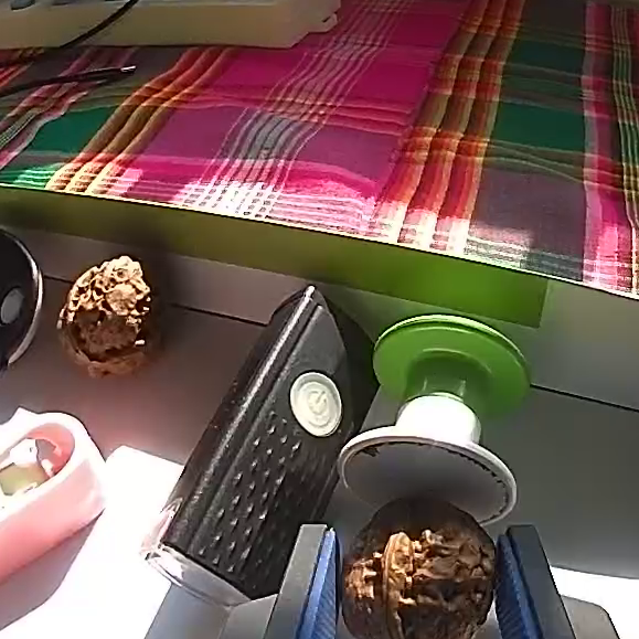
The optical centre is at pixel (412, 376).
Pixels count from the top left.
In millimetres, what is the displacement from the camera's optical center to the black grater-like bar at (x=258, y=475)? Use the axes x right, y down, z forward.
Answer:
(-28, 18, 122)
